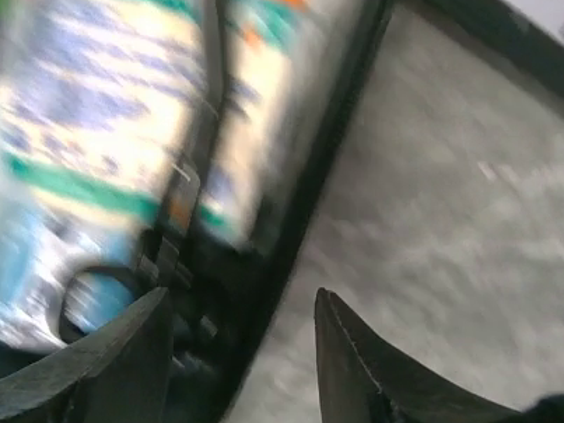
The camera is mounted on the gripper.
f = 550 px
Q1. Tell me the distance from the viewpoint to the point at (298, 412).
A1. 26.4 cm

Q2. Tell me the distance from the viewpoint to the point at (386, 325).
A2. 25.6 cm

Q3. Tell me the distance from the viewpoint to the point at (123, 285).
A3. 20.2 cm

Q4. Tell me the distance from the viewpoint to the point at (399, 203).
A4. 24.3 cm

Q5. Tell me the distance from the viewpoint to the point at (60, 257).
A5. 19.9 cm

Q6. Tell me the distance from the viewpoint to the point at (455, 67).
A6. 23.2 cm

